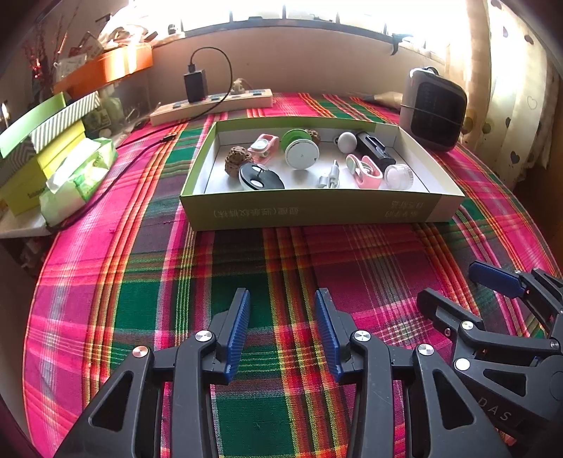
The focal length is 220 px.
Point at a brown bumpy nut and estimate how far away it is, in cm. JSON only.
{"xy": [237, 160], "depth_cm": 17.9}
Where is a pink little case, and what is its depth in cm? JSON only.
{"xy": [264, 148], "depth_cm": 19.9}
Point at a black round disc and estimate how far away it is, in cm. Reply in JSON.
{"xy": [260, 178], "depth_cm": 17.0}
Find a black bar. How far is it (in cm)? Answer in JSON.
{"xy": [375, 153], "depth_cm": 20.5}
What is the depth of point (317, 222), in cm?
15.8
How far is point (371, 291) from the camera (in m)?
0.129
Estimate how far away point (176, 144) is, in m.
0.263
